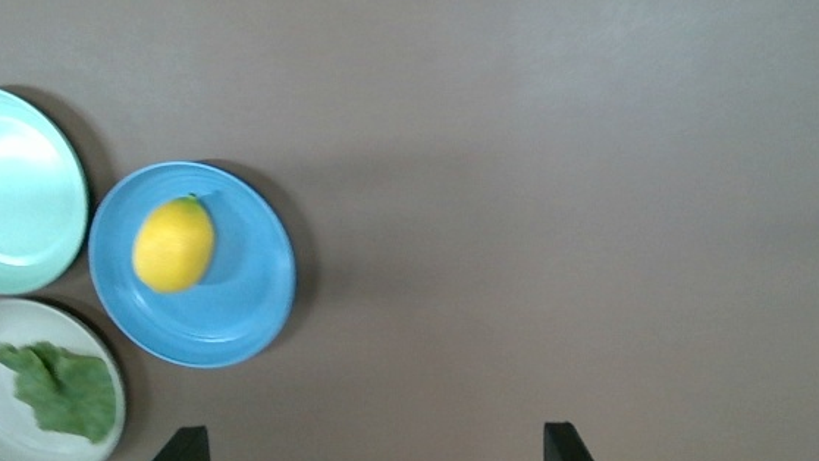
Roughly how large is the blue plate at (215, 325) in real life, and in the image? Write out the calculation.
Actual size ≈ 19.5 cm
Edge pixels: (193, 163), (193, 366)
Apparent size = 366 - 163 = 203 px
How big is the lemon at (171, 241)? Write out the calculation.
Actual size ≈ 7.5 cm
Edge pixels: (159, 206), (187, 288)
Apparent size = √((187 - 159)² + (288 - 206)²) = 87 px
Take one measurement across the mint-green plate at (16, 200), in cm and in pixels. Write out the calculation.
Actual size ≈ 19.0 cm
Edge pixels: (15, 96), (15, 292)
Apparent size = 292 - 96 = 196 px
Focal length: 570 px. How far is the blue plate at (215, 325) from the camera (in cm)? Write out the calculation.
Depth = focal length × actual size / apparent size = 570 × 19.5 / 203 = 54.8 cm
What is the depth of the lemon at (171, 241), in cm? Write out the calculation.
Depth = focal length × actual size / apparent size = 570 × 7.5 / 87 = 49.1 cm
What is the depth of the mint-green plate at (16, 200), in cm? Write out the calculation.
Depth = focal length × actual size / apparent size = 570 × 19.0 / 196 = 55.3 cm
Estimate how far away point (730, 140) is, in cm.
46.3
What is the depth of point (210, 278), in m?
0.537
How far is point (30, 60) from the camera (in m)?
0.522
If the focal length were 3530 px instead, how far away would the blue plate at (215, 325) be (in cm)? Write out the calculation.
Depth = focal length × actual size / apparent size = 3530 × 19.5 / 203 = 339.1 cm
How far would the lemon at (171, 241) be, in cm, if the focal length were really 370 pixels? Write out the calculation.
Depth = focal length × actual size / apparent size = 370 × 7.5 / 87 = 31.9 cm
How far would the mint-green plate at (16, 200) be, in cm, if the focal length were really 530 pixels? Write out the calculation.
Depth = focal length × actual size / apparent size = 530 × 19.0 / 196 = 51.4 cm
